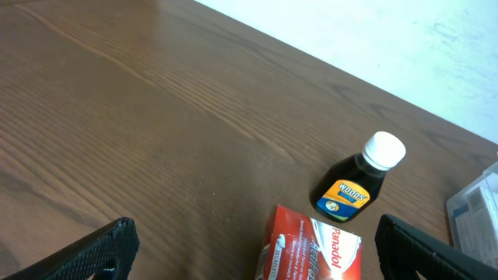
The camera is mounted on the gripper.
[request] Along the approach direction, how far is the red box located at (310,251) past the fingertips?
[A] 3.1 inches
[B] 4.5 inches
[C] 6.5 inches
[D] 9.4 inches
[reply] A
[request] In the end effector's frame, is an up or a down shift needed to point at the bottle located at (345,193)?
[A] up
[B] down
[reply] B
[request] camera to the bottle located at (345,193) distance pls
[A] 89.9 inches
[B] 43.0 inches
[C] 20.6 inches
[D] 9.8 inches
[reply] D
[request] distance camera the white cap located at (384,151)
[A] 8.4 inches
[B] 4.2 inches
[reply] A
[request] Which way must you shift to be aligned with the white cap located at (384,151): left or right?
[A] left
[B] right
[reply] B
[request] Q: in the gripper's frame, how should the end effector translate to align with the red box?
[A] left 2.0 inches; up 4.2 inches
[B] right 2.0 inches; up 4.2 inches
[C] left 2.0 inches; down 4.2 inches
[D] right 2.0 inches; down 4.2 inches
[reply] D
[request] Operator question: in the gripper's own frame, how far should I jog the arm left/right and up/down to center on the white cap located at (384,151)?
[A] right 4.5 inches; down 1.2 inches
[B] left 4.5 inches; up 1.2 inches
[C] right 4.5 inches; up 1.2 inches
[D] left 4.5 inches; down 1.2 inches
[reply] A
